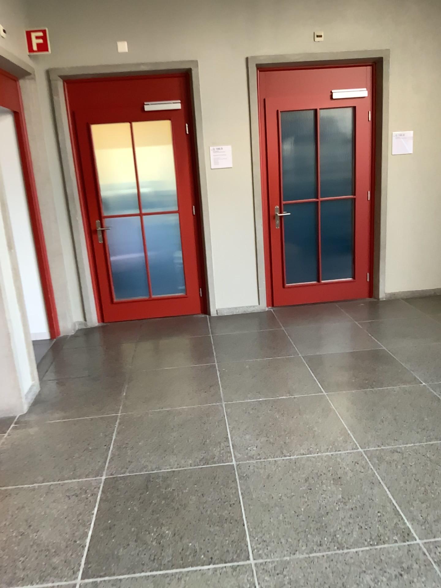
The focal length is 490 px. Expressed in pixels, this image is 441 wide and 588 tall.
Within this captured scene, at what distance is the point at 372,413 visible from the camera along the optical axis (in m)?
3.02

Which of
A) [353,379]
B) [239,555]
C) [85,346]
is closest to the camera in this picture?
[239,555]

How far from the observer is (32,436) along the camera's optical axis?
120 inches

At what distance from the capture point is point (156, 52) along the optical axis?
4.51 m

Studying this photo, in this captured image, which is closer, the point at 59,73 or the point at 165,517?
the point at 165,517

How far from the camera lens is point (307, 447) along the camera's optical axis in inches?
106

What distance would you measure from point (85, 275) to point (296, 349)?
2.29 m

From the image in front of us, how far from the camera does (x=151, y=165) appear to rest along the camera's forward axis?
485 centimetres

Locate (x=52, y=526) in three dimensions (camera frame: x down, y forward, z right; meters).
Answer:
(1.06, 2.24, -0.77)

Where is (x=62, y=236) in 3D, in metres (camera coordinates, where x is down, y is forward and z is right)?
(-0.54, 4.77, -1.54)

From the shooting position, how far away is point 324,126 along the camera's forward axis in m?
4.85

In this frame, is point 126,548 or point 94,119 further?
point 94,119

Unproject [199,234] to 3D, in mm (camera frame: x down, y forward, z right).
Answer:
(-584, 4961, -217)

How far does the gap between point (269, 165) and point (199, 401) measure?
2.65 metres

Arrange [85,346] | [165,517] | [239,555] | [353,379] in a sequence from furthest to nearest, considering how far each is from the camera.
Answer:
[85,346]
[353,379]
[165,517]
[239,555]

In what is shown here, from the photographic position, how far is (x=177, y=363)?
398 cm

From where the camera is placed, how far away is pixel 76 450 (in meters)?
2.85

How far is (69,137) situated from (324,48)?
2.53 meters

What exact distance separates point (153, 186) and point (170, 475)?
3122mm

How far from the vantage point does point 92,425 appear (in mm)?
3115

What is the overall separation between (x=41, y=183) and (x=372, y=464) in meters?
3.69

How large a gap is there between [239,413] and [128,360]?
4.37 ft

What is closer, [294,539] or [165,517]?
[294,539]
